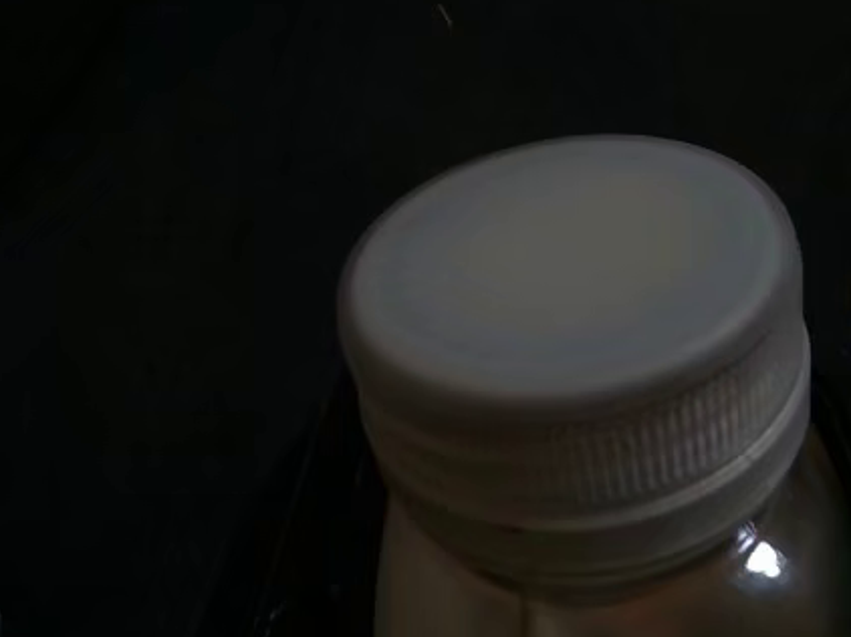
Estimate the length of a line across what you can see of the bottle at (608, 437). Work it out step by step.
Physical size ≈ 3.5 cm
Edge pixels: (378, 462), (807, 416)
Apparent size = sqrt((807 - 378)^2 + (462 - 416)^2) = 431 px
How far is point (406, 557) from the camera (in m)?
0.07
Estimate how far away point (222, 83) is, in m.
0.55
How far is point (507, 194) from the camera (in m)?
0.07
